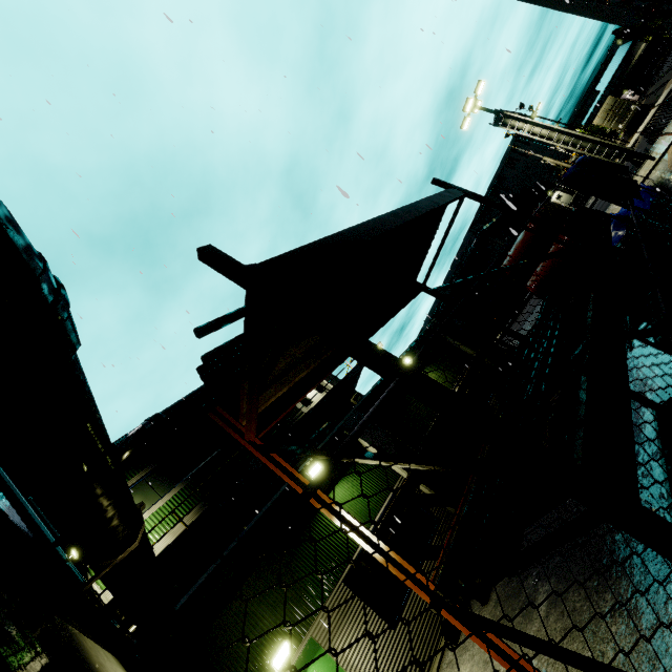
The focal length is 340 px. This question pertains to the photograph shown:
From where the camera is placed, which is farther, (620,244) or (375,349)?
(620,244)

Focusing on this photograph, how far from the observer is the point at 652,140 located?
71.4ft

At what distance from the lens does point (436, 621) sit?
799 cm

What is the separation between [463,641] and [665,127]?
101 feet

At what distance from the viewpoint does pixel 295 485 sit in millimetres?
3062

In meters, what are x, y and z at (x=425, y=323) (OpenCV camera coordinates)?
(14.84, -2.00, 55.53)

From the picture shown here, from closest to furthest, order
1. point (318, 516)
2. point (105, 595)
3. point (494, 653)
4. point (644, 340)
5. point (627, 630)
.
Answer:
point (494, 653), point (627, 630), point (644, 340), point (318, 516), point (105, 595)

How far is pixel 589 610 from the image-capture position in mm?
4328

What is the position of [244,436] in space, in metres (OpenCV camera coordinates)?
(-0.92, 1.01, 3.38)

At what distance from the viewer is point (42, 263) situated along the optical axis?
3.06 metres

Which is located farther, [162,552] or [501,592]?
[162,552]

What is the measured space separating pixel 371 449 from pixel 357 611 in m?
4.21

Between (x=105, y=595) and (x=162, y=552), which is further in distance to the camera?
(x=105, y=595)

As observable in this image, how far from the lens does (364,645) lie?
7.39 meters

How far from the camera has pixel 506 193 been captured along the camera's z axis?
67688 mm

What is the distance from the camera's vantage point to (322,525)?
906 centimetres

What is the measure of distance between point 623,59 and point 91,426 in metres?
123

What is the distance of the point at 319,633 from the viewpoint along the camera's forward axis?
738 cm

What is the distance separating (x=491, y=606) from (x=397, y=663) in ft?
8.33

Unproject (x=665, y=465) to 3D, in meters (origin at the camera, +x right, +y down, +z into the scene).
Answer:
(4.14, 1.63, 4.23)

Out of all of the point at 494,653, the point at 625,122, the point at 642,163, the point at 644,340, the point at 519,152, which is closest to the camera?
the point at 494,653

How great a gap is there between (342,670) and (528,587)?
425cm

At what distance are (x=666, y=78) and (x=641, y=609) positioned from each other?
58733 mm
